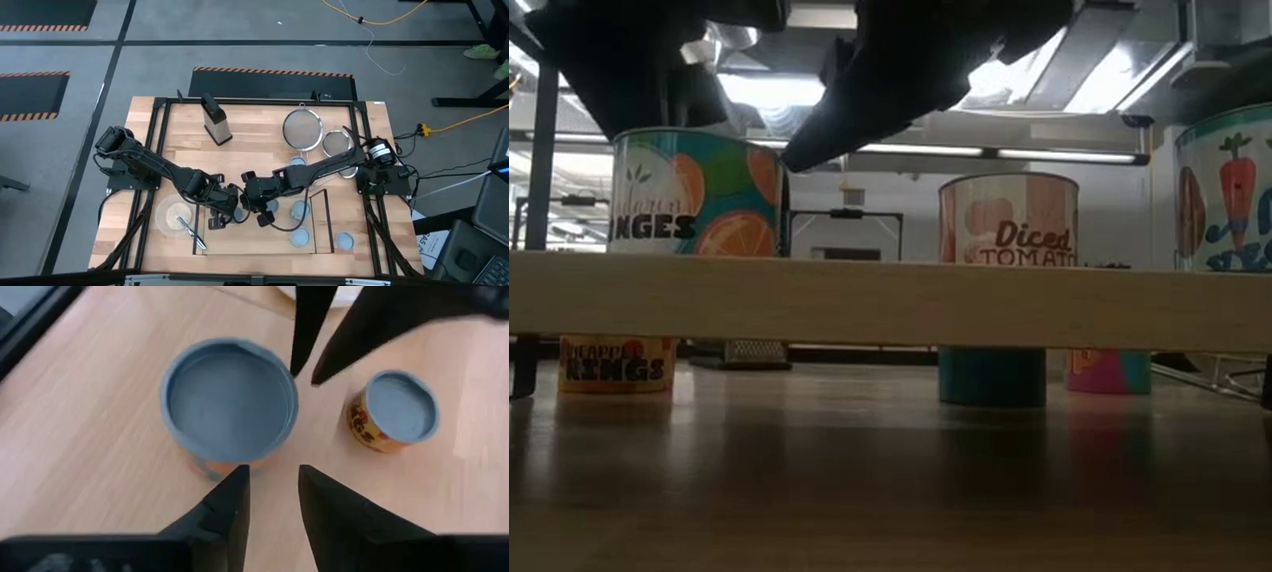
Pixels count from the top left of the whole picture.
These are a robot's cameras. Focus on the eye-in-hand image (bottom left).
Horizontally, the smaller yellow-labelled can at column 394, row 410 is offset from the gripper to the right.
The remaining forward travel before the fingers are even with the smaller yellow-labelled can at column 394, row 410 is 0.129 m.
